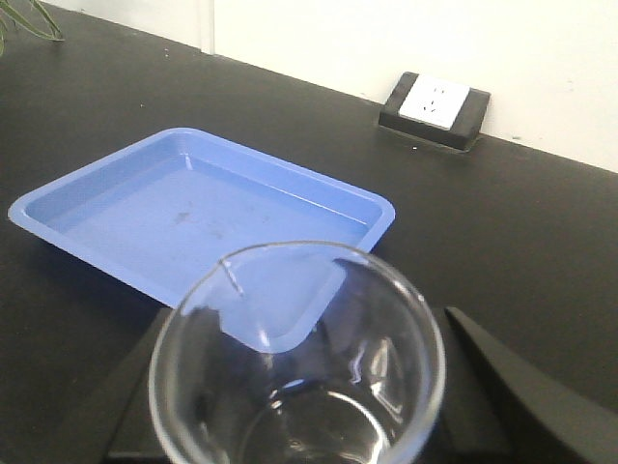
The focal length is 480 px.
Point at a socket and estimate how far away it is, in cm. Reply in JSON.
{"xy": [419, 123], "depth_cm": 75.7}
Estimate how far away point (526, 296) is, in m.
0.48
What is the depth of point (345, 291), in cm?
11.9
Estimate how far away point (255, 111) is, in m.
0.79
